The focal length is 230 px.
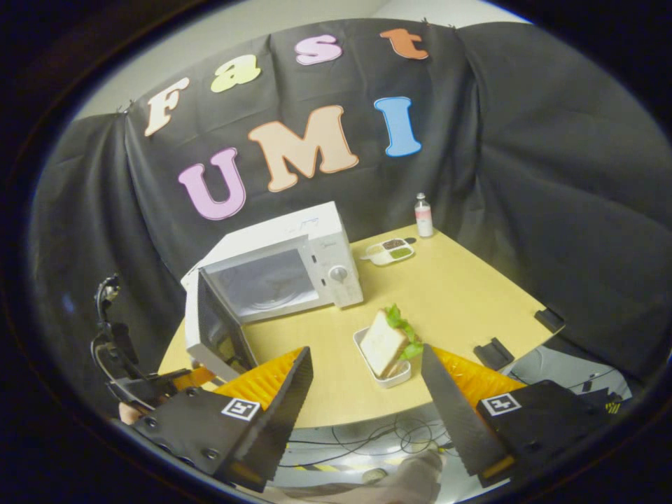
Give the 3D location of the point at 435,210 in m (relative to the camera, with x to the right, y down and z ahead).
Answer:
(0.450, -0.222, 0.942)

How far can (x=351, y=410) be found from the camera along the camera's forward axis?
1.060 feet

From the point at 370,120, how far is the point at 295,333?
875 millimetres

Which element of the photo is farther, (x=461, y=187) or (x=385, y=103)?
(x=461, y=187)

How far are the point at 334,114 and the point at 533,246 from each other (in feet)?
3.425

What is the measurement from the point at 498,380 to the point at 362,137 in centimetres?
89.9

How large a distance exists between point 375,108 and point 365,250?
656 millimetres

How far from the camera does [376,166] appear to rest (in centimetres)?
83.0

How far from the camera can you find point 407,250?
767mm

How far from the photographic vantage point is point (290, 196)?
2.827ft

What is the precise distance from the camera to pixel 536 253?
697mm

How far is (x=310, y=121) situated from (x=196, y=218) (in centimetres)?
66.7

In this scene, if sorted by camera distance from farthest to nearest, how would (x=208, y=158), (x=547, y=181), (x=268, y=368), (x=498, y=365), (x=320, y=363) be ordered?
(x=208, y=158) > (x=547, y=181) > (x=320, y=363) > (x=498, y=365) > (x=268, y=368)

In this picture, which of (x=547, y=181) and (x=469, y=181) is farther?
(x=469, y=181)

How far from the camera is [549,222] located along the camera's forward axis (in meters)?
0.574

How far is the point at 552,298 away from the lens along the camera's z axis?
0.645 metres

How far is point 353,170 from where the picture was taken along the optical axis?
833 millimetres

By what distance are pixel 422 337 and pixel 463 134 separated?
0.956 meters

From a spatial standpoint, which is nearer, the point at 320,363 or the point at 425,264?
the point at 320,363

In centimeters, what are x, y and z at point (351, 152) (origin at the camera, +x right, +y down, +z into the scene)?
(5.1, -43.9, 79.1)

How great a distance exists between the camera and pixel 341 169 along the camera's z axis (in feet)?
2.709

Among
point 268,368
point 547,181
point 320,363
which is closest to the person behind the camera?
point 268,368

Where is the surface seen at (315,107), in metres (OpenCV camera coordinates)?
(-0.098, -0.616, 0.678)
